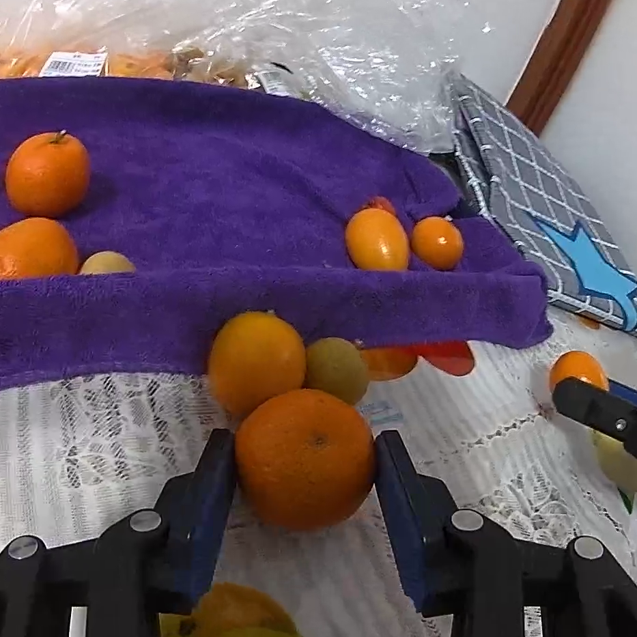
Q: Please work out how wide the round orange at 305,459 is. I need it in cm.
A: around 3.7 centimetres
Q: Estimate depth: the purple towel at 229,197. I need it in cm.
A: around 22.2 centimetres
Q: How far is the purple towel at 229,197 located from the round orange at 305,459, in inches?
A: around 6.5 inches
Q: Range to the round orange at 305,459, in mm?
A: around 104 millimetres
